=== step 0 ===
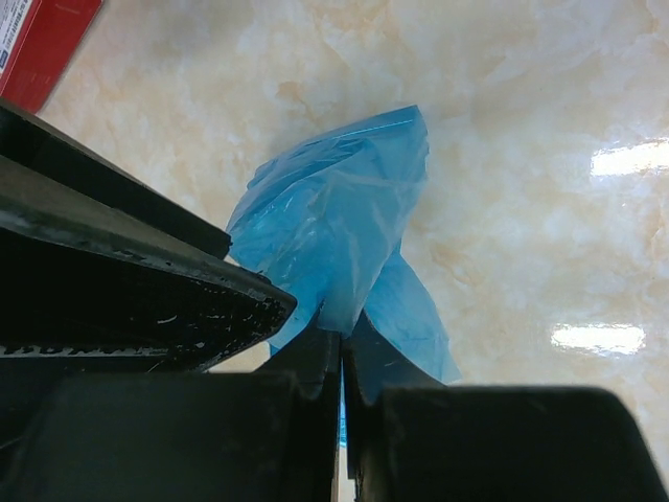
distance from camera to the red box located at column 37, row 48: 367 mm
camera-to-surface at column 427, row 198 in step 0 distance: 268 mm
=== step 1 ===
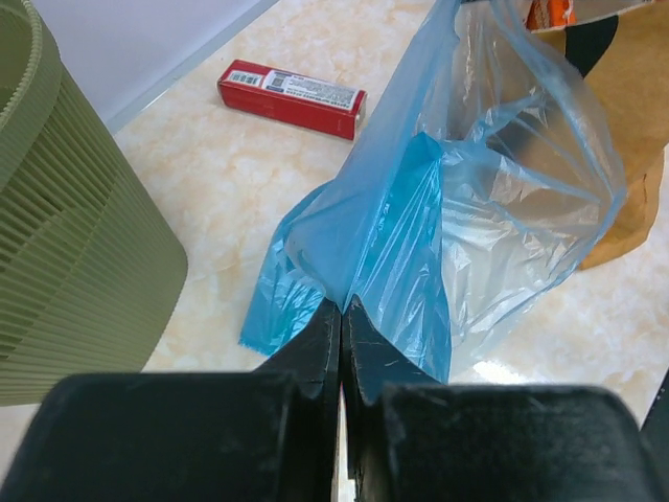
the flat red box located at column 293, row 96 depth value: 508 mm
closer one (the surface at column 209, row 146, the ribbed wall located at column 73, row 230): The ribbed wall located at column 73, row 230
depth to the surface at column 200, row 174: 519 mm
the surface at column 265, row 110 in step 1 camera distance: 538 mm
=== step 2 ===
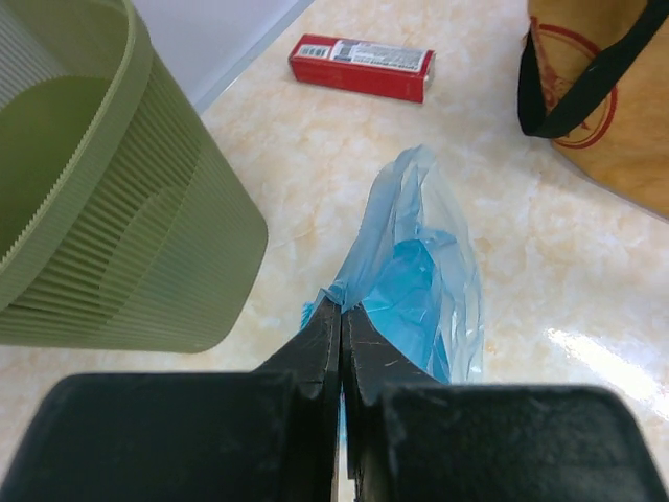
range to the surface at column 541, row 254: 444 mm
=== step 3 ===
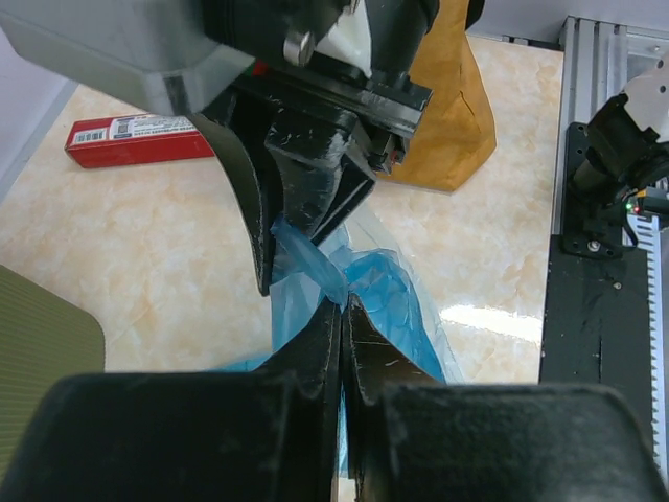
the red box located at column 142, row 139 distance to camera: 517 mm
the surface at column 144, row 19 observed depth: 60 mm
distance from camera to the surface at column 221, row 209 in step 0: 360 mm
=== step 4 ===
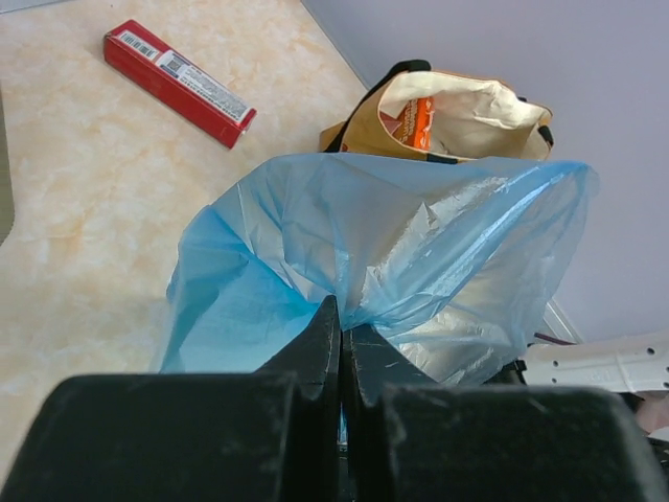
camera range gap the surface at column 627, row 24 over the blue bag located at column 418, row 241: 401 mm
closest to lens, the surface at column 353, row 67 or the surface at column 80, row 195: The surface at column 80, row 195
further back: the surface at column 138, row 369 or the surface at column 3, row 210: The surface at column 138, row 369
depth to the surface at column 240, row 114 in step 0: 320 mm
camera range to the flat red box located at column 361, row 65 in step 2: 511 mm
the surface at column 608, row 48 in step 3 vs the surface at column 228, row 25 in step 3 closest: The surface at column 228, row 25 in step 3
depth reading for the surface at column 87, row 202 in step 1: 258 mm
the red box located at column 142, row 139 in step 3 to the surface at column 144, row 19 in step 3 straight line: 521 mm
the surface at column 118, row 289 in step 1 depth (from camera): 322 mm
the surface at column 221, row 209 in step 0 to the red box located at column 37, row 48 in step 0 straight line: 226 mm
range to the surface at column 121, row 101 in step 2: 219 mm
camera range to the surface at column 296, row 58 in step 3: 78 mm
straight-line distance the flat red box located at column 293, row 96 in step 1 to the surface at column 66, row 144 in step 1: 324 mm
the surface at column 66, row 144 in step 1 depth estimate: 228 mm
